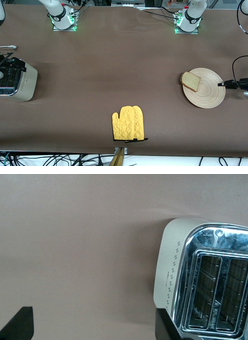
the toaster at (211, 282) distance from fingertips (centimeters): 29.2
